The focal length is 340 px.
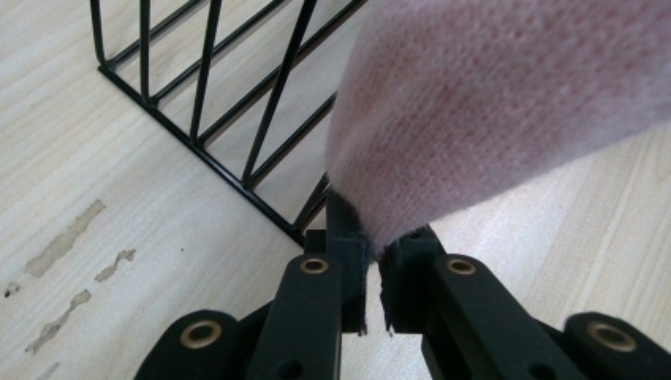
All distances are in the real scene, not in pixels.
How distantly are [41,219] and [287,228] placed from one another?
0.357 feet

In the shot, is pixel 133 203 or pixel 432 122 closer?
pixel 432 122

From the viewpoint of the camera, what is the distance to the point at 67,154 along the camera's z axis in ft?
0.528

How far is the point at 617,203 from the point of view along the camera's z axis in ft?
0.619

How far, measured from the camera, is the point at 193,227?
0.158 m

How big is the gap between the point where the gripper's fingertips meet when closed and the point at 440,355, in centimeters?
5.3

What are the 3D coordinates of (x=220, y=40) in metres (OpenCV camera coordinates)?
(-0.064, -0.083, 0.189)

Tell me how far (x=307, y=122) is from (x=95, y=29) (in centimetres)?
10.5

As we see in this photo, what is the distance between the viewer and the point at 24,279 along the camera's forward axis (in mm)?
144

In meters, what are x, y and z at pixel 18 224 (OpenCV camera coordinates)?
(-0.140, 0.015, 0.150)

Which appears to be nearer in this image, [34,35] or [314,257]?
[314,257]

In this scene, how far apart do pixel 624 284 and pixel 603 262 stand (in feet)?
0.047

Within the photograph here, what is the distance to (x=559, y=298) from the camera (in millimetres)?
170

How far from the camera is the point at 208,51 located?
0.430 feet

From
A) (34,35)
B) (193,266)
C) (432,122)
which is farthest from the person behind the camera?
(34,35)

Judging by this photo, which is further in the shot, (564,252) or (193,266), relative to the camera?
(564,252)

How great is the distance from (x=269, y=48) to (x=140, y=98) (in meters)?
0.073

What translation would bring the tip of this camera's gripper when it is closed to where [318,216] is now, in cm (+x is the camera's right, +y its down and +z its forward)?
(-1.8, 0.5, 5.4)

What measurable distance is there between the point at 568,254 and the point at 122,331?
0.215 m

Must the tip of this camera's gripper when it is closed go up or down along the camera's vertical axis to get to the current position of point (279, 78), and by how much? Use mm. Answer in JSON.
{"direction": "up", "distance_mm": 46}

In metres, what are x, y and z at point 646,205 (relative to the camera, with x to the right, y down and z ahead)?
(0.174, 0.008, 0.191)

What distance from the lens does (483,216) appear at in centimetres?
17.8

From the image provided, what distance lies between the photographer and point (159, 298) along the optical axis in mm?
148

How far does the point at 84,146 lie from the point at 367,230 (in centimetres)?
15.2

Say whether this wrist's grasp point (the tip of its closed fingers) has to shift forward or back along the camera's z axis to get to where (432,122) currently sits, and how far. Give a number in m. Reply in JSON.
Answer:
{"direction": "back", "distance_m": 0.051}

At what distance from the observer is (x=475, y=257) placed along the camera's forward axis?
0.171 m

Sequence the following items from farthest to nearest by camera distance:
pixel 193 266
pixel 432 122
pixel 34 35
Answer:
pixel 34 35 → pixel 193 266 → pixel 432 122
